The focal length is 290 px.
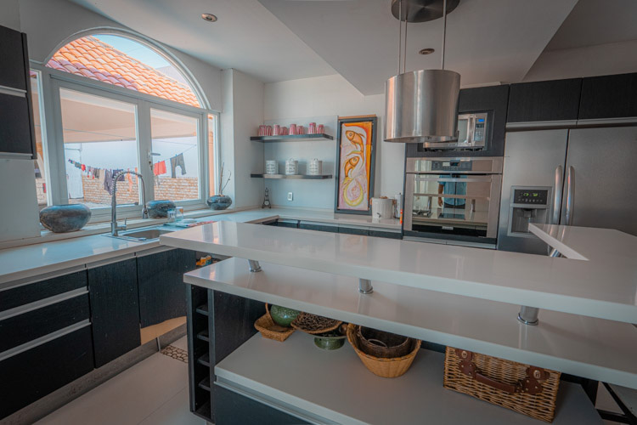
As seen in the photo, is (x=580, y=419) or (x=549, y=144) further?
(x=549, y=144)

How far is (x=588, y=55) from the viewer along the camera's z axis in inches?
105

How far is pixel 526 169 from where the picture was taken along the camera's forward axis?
2447 mm

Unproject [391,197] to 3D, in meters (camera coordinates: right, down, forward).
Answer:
(0.87, -0.18, 3.53)

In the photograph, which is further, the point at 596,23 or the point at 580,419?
the point at 596,23

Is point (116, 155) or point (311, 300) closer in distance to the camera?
point (311, 300)

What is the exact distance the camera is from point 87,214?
7.42ft

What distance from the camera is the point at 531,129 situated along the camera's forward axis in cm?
242

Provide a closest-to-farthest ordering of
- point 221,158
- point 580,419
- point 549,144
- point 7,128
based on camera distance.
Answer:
1. point 580,419
2. point 7,128
3. point 549,144
4. point 221,158

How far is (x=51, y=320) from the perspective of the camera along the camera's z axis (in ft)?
5.33

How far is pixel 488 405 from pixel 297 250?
2.67ft

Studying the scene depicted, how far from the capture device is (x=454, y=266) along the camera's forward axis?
2.82 ft

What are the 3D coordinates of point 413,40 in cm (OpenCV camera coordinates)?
(64, -116, 199)

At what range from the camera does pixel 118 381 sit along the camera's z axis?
6.70 feet

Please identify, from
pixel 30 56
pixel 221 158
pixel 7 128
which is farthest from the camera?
pixel 221 158

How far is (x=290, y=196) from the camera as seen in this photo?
13.4 ft

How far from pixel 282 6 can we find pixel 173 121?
6.98 ft

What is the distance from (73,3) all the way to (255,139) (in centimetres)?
204

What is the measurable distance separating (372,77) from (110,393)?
3.22 meters

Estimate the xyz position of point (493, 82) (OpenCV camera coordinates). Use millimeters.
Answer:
(1695, -1260, 2844)

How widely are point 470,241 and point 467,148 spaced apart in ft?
2.77

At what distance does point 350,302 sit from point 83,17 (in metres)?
2.91

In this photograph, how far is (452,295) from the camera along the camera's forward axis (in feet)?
3.85
